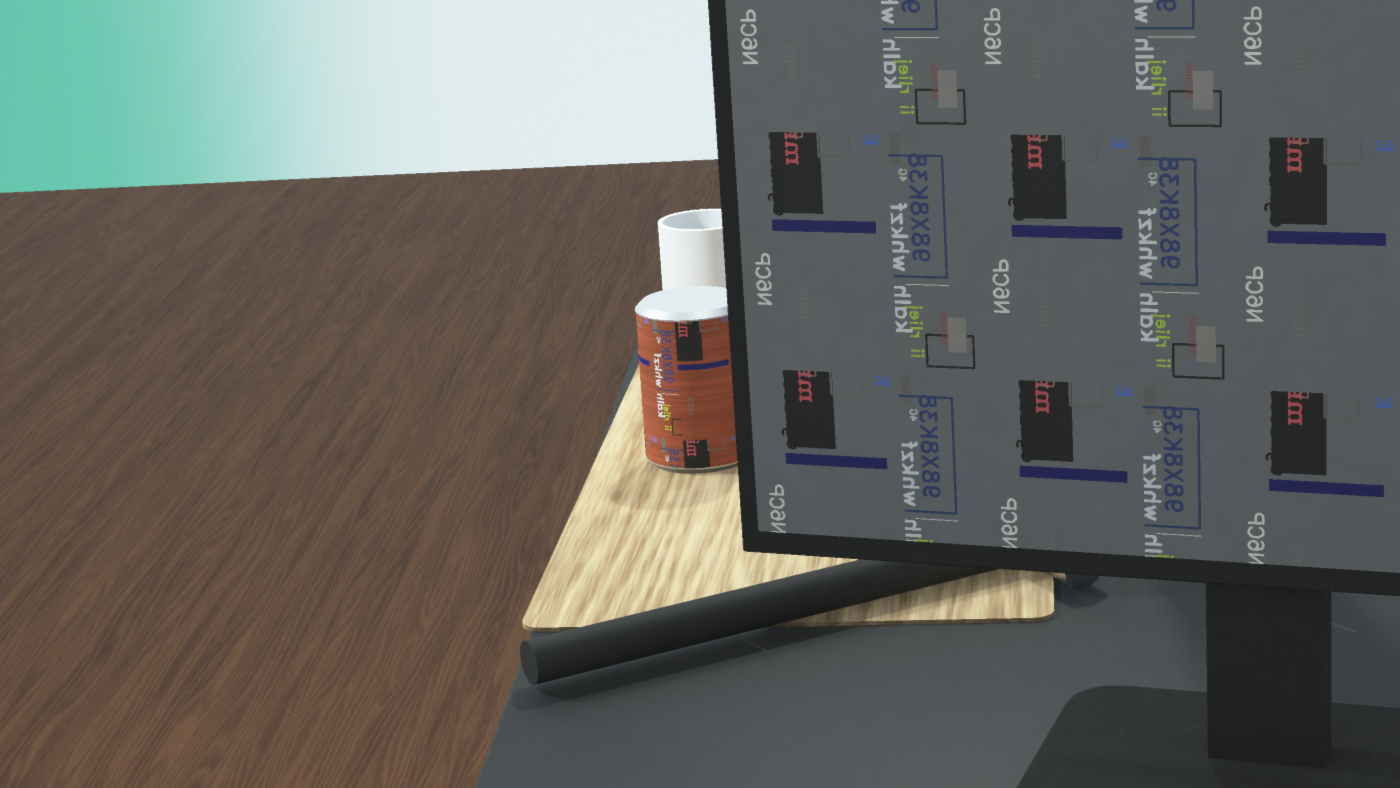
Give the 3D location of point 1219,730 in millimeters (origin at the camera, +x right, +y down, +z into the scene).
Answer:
(249, 162, 1323)

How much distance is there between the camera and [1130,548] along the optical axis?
4.267ft

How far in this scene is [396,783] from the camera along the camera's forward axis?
3.223m

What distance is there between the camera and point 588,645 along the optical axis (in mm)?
1487

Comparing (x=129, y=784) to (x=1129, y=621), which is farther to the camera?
(x=129, y=784)

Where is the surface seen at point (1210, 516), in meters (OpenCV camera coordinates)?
(0.237, 0.057, 1.282)

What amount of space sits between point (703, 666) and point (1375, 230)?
1.540 feet

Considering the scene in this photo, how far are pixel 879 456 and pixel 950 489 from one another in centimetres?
3.8

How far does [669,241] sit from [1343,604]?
70.8 cm

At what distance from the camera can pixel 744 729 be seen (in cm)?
142.1

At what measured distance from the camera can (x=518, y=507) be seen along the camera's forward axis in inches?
163.07

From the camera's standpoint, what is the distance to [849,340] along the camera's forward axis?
4.330 ft

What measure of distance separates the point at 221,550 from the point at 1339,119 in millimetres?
3023

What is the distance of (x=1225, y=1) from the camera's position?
47.59 inches

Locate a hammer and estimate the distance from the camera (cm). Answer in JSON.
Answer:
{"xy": [734, 614], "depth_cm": 152.3}

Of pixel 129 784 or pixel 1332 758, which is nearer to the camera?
pixel 1332 758

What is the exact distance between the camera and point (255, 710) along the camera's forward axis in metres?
3.460
